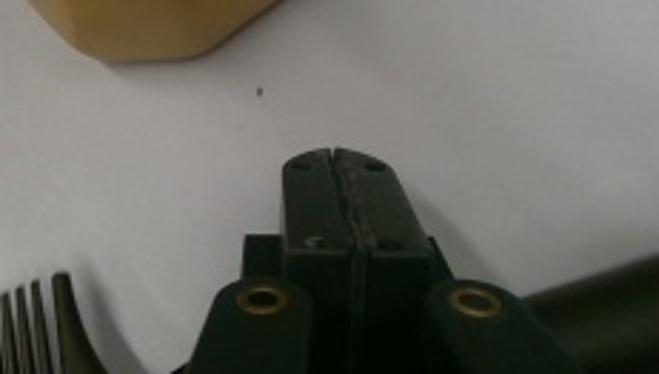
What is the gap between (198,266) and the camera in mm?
110

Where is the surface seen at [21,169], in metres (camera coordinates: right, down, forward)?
(-0.060, -0.003, 0.115)

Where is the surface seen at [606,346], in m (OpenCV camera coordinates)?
(0.035, 0.020, 0.083)

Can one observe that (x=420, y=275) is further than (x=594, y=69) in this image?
No

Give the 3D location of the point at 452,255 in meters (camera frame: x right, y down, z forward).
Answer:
(0.022, 0.012, 0.115)

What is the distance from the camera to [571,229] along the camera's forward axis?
118mm

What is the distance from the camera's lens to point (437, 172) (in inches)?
4.76

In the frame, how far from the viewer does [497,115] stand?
0.414 feet

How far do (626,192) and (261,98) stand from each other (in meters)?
0.07

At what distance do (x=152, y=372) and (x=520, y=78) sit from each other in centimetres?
9.0

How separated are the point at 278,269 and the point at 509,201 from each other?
0.06 m

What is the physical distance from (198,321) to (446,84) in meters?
0.07

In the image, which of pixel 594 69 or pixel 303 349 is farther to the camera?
pixel 594 69

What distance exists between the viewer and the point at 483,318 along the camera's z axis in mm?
69

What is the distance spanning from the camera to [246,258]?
0.279 ft

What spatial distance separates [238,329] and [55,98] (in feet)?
0.27

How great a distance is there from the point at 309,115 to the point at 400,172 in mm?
21

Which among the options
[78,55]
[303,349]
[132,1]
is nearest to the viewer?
[303,349]

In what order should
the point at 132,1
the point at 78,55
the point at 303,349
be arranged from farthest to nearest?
the point at 78,55 > the point at 132,1 > the point at 303,349

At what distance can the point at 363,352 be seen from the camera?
77 millimetres

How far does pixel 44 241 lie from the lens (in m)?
0.11

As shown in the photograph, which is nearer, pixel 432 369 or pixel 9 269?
pixel 432 369

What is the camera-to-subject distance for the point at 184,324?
0.11 m
